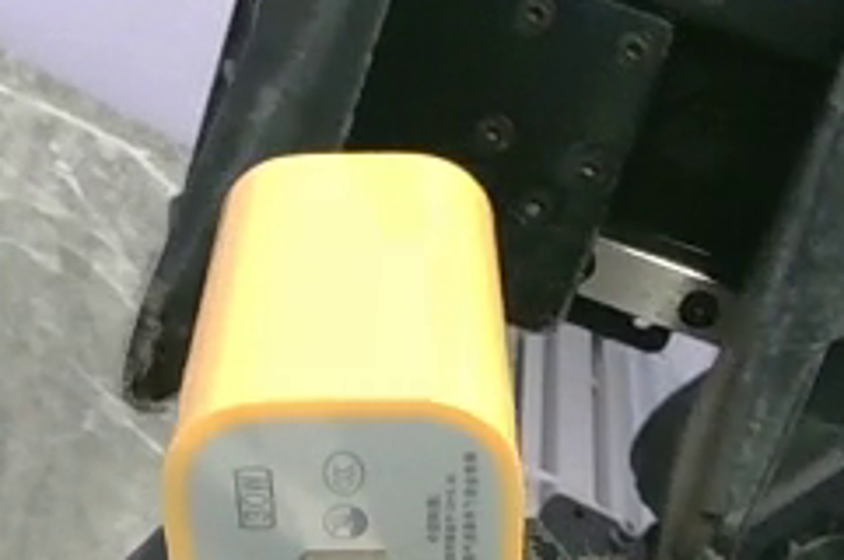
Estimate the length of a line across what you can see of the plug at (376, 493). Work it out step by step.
Physical span ≈ 2.6 cm
Opposite edges: (166, 493), (523, 493)
Span in the image = 523 − 166 = 357 px
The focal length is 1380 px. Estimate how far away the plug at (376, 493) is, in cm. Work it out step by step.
Distance = focal length × physical span ÷ span in the image = 1380 × 2.6 ÷ 357 = 10.1 cm
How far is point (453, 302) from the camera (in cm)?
10.8
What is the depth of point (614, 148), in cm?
19.2
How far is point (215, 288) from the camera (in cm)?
11.4
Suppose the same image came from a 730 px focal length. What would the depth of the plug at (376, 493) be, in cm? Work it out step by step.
Distance = focal length × physical span ÷ span in the image = 730 × 2.6 ÷ 357 = 5.3 cm
